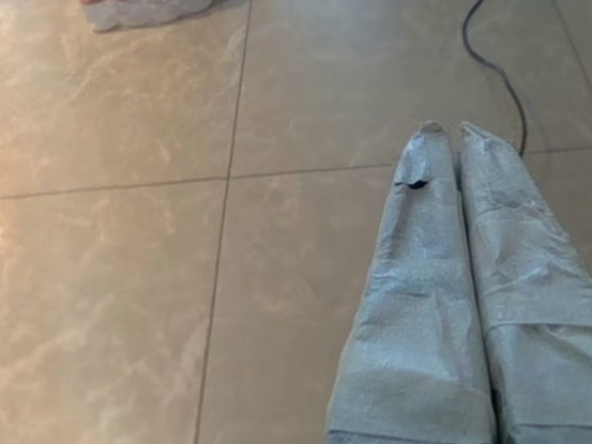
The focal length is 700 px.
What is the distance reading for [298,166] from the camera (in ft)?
3.65

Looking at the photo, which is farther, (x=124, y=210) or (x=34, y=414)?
(x=124, y=210)

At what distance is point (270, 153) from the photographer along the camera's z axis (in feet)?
3.74

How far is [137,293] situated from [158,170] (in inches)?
9.30

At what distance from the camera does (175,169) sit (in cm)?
114.9

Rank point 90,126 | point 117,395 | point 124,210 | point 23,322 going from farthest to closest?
1. point 90,126
2. point 124,210
3. point 23,322
4. point 117,395

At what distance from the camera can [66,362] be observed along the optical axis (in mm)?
944

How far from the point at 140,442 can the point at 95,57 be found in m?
0.81

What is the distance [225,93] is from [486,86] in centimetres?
46.0

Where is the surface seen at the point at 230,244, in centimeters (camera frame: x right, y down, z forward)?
(-9.1, 3.1, 103.0)

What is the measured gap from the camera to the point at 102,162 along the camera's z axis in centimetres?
118.7

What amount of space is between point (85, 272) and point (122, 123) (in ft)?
1.04

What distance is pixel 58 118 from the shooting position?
1.28 metres

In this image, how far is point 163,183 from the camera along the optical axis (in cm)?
113.1

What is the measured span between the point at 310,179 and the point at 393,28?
41.7 cm

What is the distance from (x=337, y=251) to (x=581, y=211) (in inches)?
14.05

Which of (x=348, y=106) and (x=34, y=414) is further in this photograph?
(x=348, y=106)

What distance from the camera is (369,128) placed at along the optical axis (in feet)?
3.75

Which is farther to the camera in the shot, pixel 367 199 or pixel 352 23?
pixel 352 23

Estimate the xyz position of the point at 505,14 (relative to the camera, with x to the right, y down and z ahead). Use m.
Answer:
(0.406, -0.403, 1.296)

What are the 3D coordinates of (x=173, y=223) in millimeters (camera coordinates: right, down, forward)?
(-177, 0, 1072)

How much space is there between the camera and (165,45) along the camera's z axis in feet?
4.54

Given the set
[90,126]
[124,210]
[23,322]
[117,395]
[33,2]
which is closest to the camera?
[117,395]
